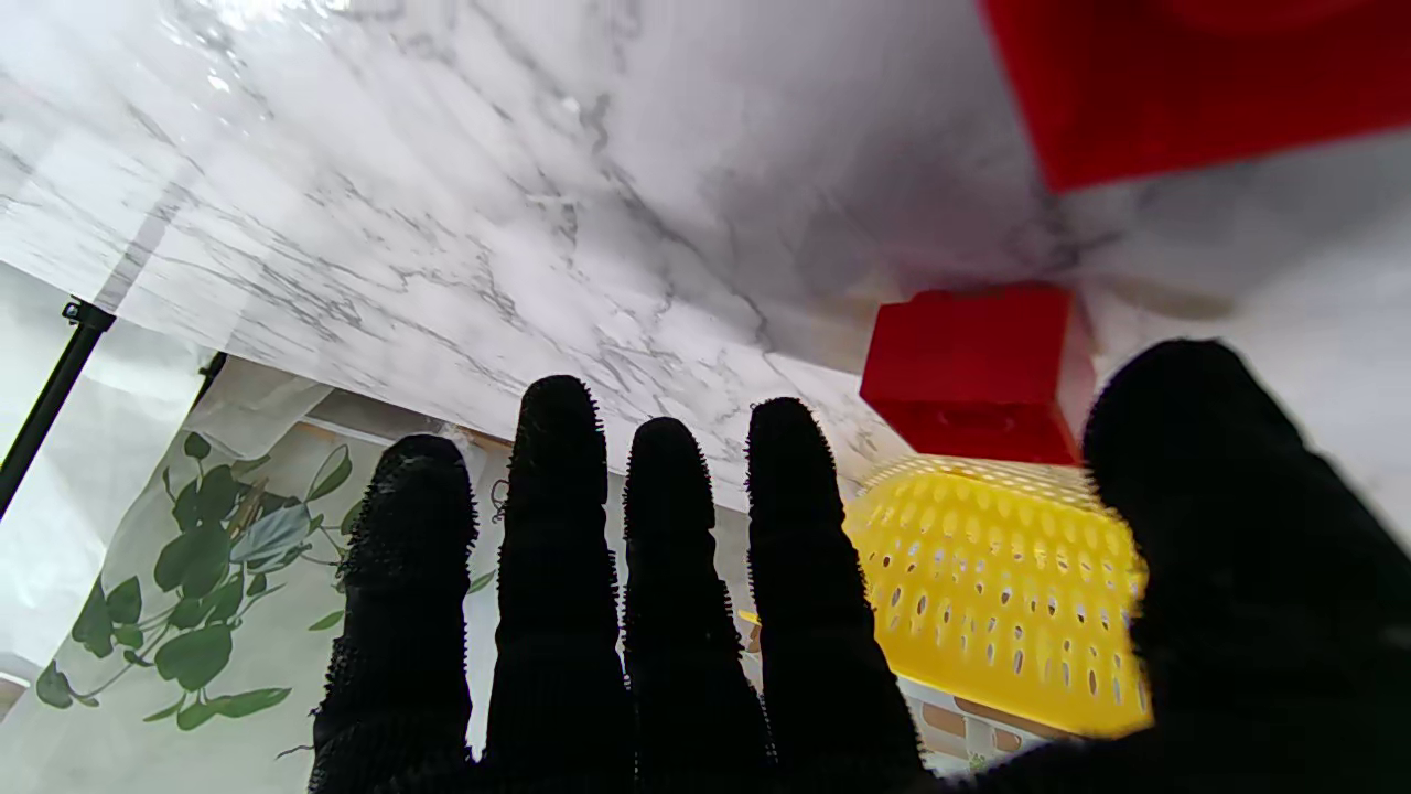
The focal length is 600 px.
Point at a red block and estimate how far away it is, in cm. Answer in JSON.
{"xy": [976, 373], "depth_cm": 9.8}
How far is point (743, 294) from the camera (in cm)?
13.9
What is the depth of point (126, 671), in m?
0.59
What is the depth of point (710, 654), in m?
0.09
